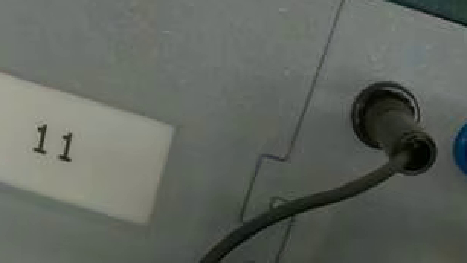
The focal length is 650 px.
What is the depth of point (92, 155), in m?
0.145
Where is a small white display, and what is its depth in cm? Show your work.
Location: (35, 139)
Endpoints: (36, 194), (67, 94)
Size in the image = sqrt((67 - 36)**2 + (194 - 94)**2) = 105 px
Actual size ~ 2.4 cm
Depth = focal length * actual size / size in the image = 650 * 2.4 / 105 = 14.9 cm
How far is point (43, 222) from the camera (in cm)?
15.1
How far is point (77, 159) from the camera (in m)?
0.145
